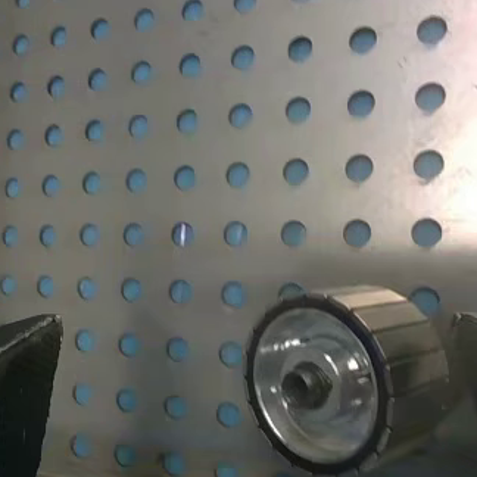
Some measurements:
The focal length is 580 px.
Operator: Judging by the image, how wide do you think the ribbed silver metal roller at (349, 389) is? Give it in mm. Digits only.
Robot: 41
